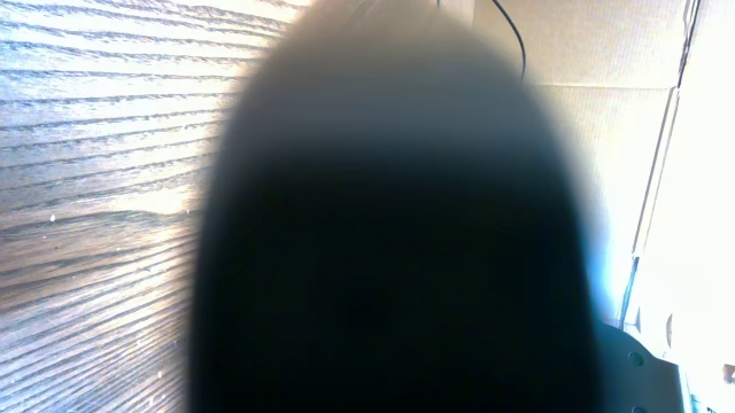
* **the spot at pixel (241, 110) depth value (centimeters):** 20
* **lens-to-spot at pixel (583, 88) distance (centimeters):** 84
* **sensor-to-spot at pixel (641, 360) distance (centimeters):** 19
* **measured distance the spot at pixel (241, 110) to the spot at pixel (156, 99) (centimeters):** 5
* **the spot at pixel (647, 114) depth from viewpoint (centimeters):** 82
